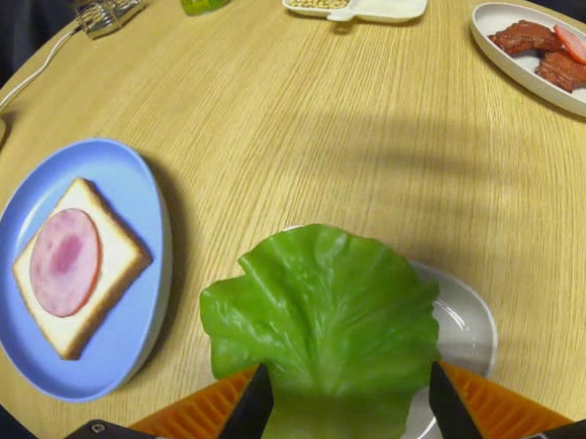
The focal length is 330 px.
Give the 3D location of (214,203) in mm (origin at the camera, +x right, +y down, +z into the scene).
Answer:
(-54, -13, 222)

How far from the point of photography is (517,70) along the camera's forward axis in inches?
7.76

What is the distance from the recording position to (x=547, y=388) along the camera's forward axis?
131 mm

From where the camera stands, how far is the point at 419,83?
235mm

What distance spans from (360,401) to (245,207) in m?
0.149

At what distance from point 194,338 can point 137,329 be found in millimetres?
38

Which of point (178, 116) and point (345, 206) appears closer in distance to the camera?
point (345, 206)

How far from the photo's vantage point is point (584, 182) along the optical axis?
0.176 metres

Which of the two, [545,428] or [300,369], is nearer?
[545,428]

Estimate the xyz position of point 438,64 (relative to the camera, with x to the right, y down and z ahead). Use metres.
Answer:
(0.120, -0.161, 0.241)

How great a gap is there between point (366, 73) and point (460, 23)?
15.8cm

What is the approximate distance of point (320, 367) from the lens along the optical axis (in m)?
0.130

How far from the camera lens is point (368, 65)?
25.1cm

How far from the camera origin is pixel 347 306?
0.137 meters

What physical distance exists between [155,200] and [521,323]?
9.26 inches

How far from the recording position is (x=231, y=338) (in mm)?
149
